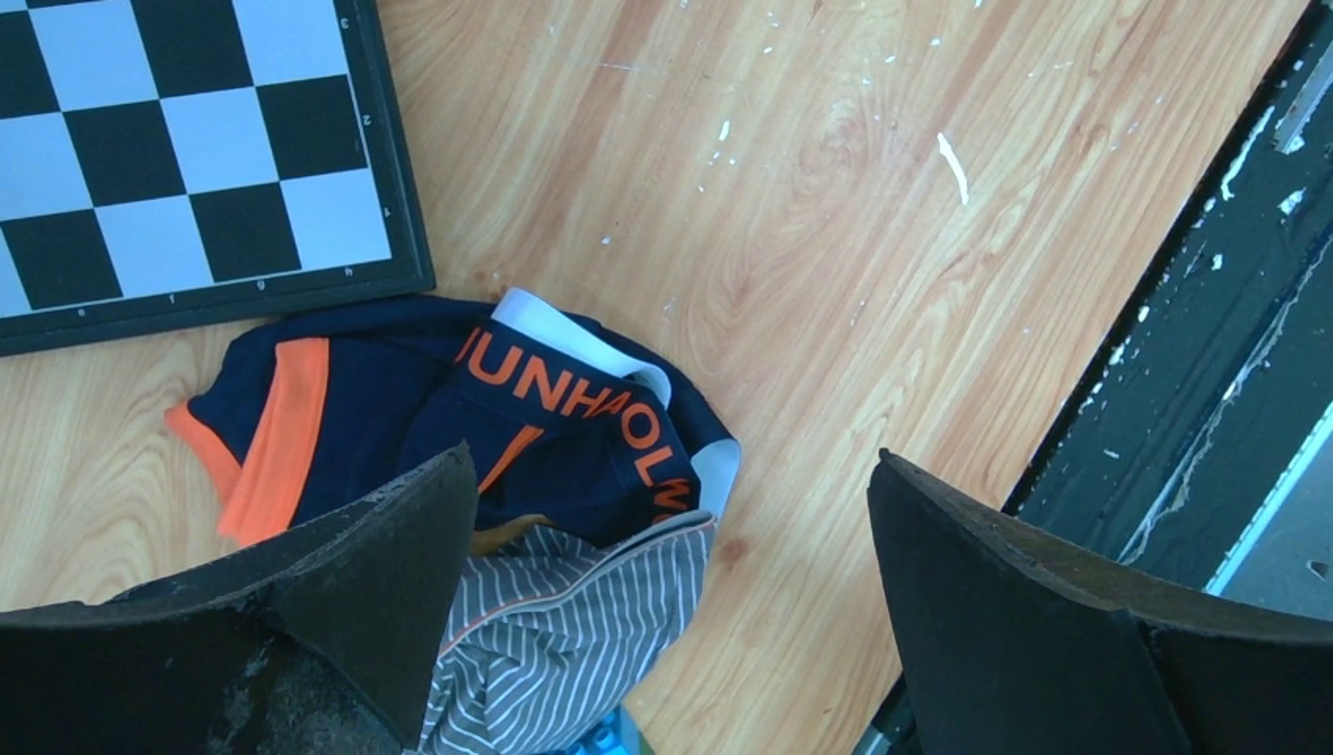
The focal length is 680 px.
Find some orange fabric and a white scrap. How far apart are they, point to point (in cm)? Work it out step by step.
Orange fabric: pixel (261, 502), depth ≈ 28.6 cm
White scrap: pixel (947, 148), depth ≈ 30.7 cm
Offset across the image ≈ 33.8 cm
Depth offset = 30.7 - 28.6 = 2.1 cm
Total distance = √(offset across the image² + depth offset²) = √(33.8² + 2.1²) = 33.9 cm
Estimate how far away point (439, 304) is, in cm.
28.3
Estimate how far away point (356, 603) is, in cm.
9.2
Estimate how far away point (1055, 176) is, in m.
0.313
